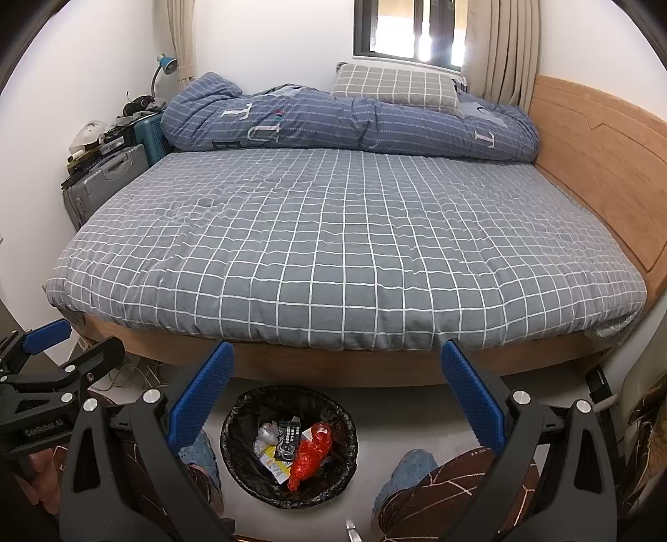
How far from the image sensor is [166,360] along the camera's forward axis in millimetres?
527

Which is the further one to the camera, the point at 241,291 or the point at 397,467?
the point at 397,467

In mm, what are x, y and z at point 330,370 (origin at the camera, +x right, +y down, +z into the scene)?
(-18, 194, 478)

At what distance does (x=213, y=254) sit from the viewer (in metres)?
0.44

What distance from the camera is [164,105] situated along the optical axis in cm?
96.0

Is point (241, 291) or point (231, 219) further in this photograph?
point (231, 219)

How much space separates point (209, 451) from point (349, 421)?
471 mm

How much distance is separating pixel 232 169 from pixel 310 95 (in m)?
0.47

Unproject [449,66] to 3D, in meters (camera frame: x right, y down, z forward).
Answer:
(0.655, -1.228, 1.071)

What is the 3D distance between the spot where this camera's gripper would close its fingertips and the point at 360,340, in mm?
258

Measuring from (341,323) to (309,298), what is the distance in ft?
0.20

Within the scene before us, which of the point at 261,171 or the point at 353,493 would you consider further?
the point at 261,171

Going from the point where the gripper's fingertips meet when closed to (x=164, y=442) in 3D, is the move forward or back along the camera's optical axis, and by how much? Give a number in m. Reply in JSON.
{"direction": "back", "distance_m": 0.083}

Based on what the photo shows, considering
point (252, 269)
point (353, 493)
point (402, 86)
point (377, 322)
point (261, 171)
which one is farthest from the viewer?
point (402, 86)

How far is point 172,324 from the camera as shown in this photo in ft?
1.25

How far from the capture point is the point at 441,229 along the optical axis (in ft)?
1.76

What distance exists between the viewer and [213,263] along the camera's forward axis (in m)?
0.42

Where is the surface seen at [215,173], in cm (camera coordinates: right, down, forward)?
(-44.9, -35.6, 80.5)

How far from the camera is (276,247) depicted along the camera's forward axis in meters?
0.47

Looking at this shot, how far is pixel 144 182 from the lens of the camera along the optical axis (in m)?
0.78

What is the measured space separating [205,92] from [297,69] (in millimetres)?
529

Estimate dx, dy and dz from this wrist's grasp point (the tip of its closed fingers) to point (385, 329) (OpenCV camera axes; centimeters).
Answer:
(6.8, 5.0, 24.6)

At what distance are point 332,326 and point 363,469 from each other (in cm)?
53.4

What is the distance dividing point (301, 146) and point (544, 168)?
127.7 centimetres

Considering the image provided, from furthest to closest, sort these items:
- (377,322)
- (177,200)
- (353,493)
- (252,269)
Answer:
(177,200)
(353,493)
(252,269)
(377,322)

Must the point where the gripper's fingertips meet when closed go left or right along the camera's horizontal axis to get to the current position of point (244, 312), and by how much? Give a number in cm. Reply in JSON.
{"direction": "left", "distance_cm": 14.7}

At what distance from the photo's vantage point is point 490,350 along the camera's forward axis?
43.3 centimetres
